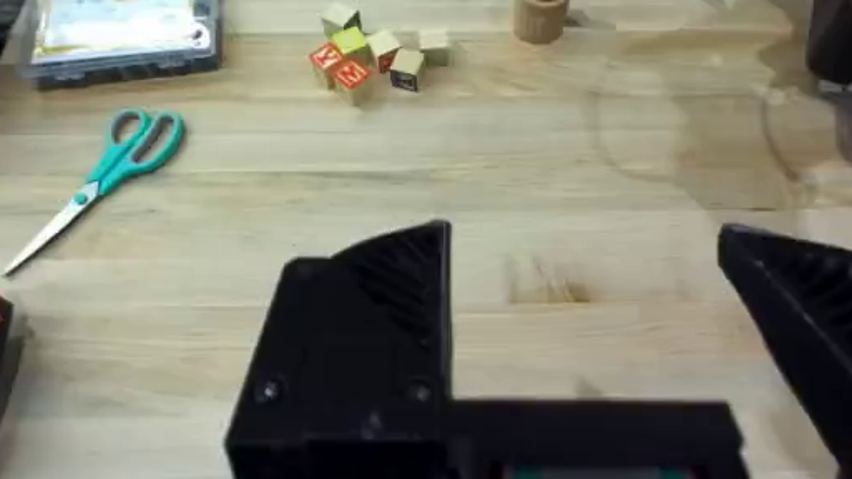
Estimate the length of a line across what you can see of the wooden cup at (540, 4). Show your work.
True size ≈ 5.5 cm
Edges: (516, 1), (567, 9)
Apparent size = √((567 − 516)² + (9 − 1)²) = 52 px
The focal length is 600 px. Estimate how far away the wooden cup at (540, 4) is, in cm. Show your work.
Depth = focal length × true size / apparent size = 600 × 5.5 / 52 = 63.5 cm
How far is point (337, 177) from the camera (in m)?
0.601
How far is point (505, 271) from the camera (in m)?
0.553
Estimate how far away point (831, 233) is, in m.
0.570
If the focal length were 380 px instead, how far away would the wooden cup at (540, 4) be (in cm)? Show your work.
Depth = focal length × true size / apparent size = 380 × 5.5 / 52 = 40.2 cm
